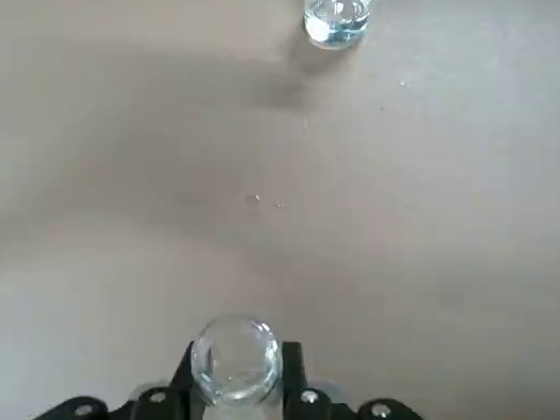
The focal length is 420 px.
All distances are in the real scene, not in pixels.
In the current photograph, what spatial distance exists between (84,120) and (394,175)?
276 millimetres

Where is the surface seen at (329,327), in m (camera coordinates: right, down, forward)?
(0.037, 0.089, 0.311)

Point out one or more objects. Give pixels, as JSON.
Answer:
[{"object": "tiny clear glass vial", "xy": [236, 362]}]

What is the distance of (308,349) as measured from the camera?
1.009 ft

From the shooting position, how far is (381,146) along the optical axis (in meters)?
0.349

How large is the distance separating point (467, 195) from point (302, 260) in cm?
14.1

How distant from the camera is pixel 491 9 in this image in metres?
0.378

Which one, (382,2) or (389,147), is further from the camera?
(382,2)

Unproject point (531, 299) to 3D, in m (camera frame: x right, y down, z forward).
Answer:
(0.187, 0.067, 0.309)

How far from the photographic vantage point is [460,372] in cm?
29.7

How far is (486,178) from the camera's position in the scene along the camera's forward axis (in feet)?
1.102

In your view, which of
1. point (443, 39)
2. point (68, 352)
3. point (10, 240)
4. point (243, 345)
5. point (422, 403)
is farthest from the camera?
point (443, 39)

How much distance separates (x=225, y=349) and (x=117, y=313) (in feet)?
0.748

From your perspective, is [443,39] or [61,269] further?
[443,39]

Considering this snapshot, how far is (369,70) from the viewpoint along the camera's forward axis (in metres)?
0.368

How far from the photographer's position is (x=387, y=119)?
355 mm

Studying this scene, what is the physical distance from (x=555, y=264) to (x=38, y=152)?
43.8cm

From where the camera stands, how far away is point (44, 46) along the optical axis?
0.398 metres
